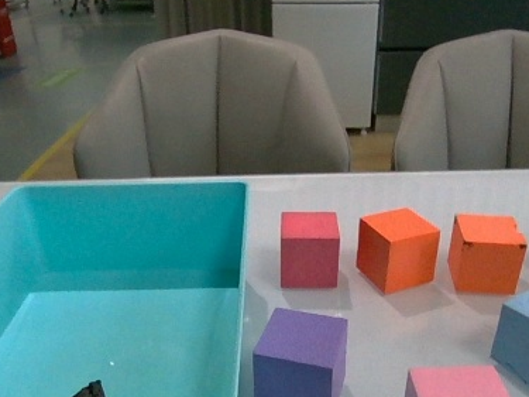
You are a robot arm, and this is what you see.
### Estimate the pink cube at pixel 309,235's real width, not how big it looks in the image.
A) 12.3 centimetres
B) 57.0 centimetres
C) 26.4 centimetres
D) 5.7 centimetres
D) 5.7 centimetres

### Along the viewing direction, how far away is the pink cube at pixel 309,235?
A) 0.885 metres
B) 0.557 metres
B) 0.557 metres

